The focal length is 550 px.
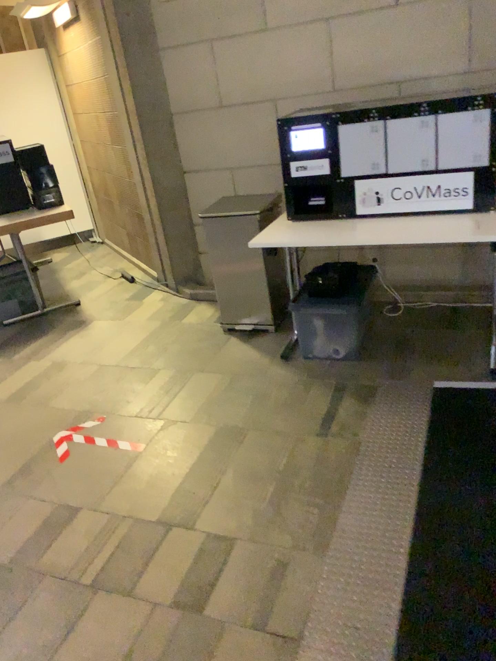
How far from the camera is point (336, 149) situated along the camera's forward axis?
2.68m

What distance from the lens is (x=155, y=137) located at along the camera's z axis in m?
3.86

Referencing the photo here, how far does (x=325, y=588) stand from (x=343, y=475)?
0.52 metres

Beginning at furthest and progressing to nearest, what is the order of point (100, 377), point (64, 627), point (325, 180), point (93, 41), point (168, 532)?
point (93, 41), point (100, 377), point (325, 180), point (168, 532), point (64, 627)

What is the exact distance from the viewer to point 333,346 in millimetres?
2902

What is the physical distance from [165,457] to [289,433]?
56 centimetres

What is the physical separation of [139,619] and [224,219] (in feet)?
7.06

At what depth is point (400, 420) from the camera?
2371mm

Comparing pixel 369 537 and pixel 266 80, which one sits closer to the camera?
pixel 369 537

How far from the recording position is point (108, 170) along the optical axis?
489cm

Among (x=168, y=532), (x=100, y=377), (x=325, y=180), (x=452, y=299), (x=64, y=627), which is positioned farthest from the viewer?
(x=452, y=299)

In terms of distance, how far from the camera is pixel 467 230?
97.0 inches

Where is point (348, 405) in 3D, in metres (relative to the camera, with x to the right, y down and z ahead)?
(0.48, 0.38, 2.55)

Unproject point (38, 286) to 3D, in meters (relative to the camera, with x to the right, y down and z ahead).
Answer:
(-1.77, -0.31, 4.66)

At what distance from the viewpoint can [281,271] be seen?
3.68 m

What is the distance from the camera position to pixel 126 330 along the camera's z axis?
372cm

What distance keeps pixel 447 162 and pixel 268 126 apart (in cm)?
145

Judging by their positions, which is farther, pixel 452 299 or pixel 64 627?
pixel 452 299

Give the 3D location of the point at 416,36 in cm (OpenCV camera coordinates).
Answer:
(95, -161, 307)

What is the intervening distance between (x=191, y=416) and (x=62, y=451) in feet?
2.03

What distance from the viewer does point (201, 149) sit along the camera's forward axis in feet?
12.6

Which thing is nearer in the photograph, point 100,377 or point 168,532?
point 168,532

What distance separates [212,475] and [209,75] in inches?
103
